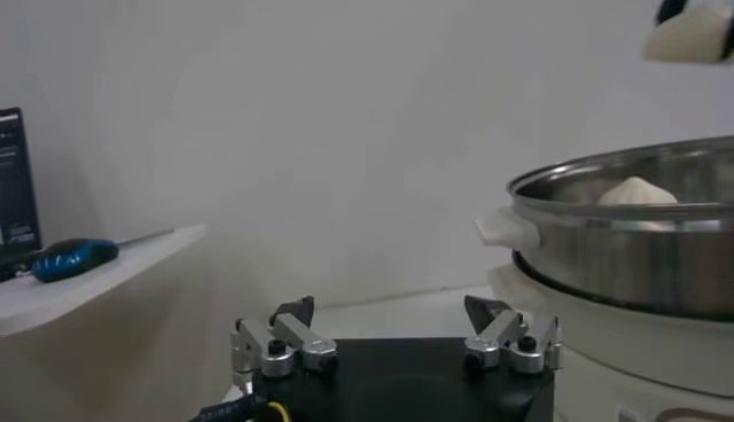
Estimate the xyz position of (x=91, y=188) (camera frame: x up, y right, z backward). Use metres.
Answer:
(0.056, -0.540, -0.734)

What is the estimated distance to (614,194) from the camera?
1.308ft

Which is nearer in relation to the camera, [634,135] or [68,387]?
[634,135]

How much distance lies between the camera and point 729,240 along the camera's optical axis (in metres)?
0.22

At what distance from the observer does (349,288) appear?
2.381 ft

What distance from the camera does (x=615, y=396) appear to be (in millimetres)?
288

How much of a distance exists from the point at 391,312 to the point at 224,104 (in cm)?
47.3

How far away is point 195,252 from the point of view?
2.424ft

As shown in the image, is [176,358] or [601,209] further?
[176,358]

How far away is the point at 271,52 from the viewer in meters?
0.65

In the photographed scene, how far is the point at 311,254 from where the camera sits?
71.8 centimetres

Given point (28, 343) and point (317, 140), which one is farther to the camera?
point (28, 343)

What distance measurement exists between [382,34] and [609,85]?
0.38 metres

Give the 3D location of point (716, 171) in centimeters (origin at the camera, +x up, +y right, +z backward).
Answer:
(5.0, 38.4, -41.2)

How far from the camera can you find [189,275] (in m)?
0.75

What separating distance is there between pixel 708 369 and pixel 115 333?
94.3 cm

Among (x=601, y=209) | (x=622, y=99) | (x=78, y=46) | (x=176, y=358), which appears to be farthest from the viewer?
(x=176, y=358)

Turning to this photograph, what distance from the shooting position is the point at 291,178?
69.0 centimetres

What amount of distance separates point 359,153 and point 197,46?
13.39 inches

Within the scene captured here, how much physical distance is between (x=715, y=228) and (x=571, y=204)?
80 mm

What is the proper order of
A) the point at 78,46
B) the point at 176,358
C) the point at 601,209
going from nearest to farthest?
1. the point at 601,209
2. the point at 78,46
3. the point at 176,358

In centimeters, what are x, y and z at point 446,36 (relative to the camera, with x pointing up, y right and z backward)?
(29.6, 13.0, -61.6)

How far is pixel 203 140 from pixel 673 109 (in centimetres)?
79.9
